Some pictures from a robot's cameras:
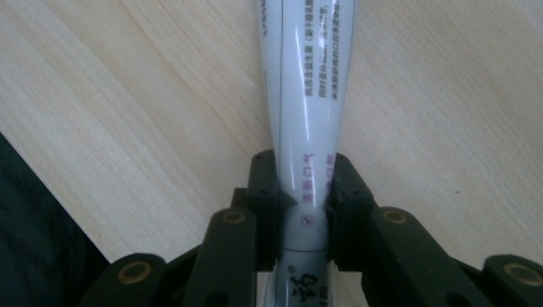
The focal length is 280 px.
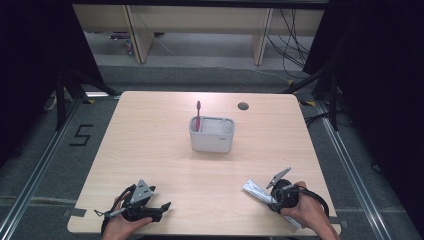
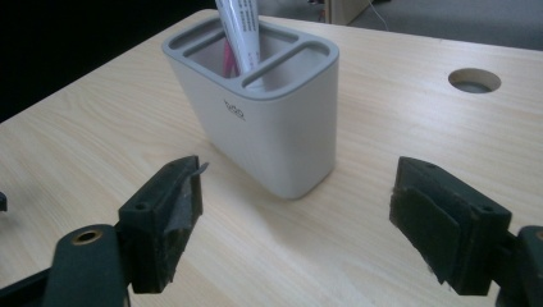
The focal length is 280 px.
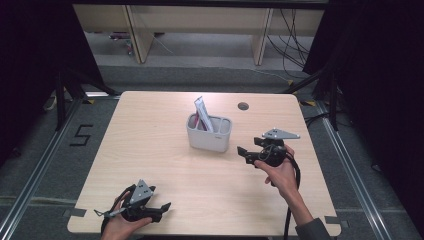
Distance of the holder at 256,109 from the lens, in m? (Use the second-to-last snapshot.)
0.165 metres.
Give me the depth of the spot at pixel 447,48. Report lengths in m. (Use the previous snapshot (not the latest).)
0.360 metres.
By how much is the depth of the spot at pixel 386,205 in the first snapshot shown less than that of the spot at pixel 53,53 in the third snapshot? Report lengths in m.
0.379 metres.
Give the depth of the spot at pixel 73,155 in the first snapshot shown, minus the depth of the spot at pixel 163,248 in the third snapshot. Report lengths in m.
0.051 metres.
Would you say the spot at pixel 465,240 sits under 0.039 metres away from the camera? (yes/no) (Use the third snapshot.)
No.
